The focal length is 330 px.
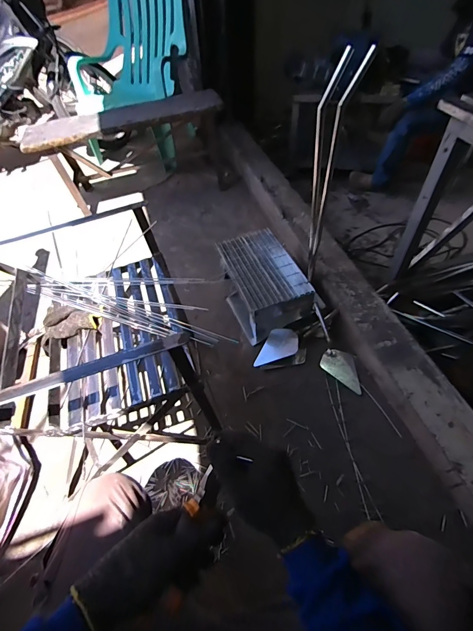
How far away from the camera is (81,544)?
0.50 m

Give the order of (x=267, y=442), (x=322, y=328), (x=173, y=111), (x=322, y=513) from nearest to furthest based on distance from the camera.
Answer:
(x=322, y=513), (x=267, y=442), (x=322, y=328), (x=173, y=111)

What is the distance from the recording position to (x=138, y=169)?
201.8 cm

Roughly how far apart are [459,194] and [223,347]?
72.79 inches

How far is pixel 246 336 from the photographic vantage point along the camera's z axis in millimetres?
1222

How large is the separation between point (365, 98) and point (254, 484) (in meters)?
2.12

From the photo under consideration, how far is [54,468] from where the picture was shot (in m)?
0.96

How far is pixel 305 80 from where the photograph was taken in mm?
2067

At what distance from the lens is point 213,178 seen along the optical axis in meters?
1.83

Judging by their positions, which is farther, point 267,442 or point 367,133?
point 367,133

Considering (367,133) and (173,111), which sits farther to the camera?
(367,133)

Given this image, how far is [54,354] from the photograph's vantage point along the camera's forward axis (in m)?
0.73

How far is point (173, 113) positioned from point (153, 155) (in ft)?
1.25

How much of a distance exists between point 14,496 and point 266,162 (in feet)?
5.78

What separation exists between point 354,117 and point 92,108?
161.8cm

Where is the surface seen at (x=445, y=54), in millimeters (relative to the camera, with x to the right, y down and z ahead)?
(1147, -1431, 1814)

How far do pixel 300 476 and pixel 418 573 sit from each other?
0.56m

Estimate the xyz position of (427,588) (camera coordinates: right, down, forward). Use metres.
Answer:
(0.206, 0.295, 0.357)

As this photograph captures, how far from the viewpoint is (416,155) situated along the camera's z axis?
205.0 centimetres

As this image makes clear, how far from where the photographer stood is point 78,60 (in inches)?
75.19

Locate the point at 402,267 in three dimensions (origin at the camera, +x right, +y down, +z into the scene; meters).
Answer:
(0.696, -0.199, 1.384)

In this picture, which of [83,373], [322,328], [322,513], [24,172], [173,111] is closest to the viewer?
[83,373]

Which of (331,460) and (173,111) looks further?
(173,111)
